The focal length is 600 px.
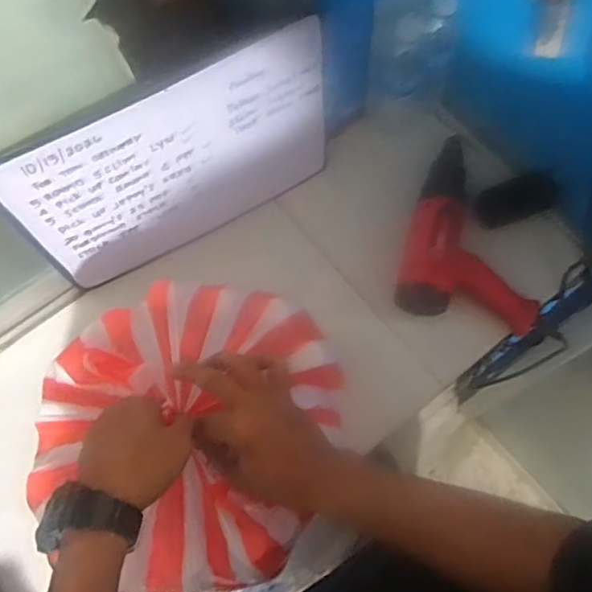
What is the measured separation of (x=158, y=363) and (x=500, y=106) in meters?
0.577

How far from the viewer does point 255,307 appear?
61.9 centimetres

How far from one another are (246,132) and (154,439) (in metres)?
0.414

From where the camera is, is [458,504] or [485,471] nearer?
[458,504]

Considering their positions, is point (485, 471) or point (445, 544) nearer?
point (445, 544)

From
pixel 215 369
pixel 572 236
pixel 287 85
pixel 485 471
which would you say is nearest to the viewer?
pixel 215 369

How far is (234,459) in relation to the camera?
0.504 meters

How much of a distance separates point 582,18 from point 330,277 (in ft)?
1.429

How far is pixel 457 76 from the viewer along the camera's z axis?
0.834 meters

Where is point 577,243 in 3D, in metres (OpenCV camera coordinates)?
(0.388, -0.073, 0.824)

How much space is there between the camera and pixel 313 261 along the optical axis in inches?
34.24

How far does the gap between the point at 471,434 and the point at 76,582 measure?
50.50 inches

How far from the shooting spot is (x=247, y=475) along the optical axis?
504 millimetres

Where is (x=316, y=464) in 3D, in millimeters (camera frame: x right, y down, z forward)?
(17, 139, 494)

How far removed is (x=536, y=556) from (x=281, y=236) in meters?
0.564

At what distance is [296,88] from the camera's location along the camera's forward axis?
0.714m

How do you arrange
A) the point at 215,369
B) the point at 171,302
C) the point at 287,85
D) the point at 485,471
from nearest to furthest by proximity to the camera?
1. the point at 215,369
2. the point at 171,302
3. the point at 287,85
4. the point at 485,471

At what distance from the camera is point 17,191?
2.041 feet

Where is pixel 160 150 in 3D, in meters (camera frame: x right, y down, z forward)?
(-0.151, -0.162, 0.676)

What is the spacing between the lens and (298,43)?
0.659m

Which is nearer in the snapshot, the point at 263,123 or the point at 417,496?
the point at 417,496

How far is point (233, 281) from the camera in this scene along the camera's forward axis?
0.900 metres

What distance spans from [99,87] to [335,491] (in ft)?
1.438
